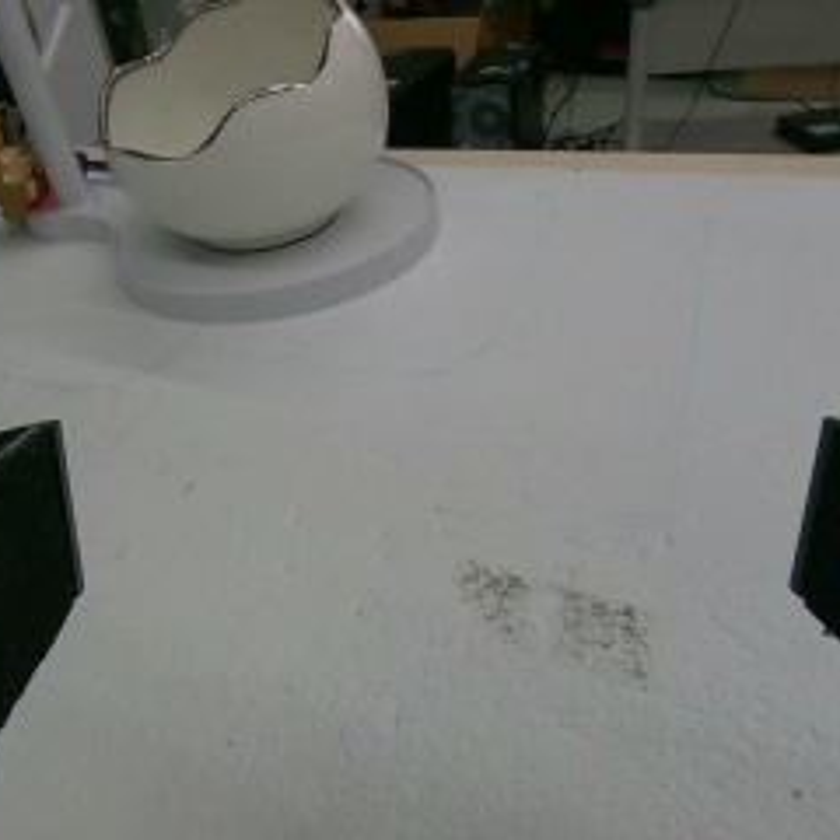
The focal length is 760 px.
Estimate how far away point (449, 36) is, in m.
2.330
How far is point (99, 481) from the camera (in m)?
0.264
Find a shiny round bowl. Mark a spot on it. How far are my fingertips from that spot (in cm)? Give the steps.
Where the fingertips would meet: pixel (413, 463), depth ≈ 11.2 cm
Shiny round bowl: pixel (246, 113), depth ≈ 29.6 cm
Forward = object depth − fingertip depth = 29.6 − 11.2 = 18.4 cm
Right of the fingertips ≈ -5.0 cm
Down from the fingertips ≈ -12.6 cm
Total distance = √(forward² + right² + down²) = √(18.4² + (-5.0)² + (-12.6)²) = 22.9 cm
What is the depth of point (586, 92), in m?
2.400
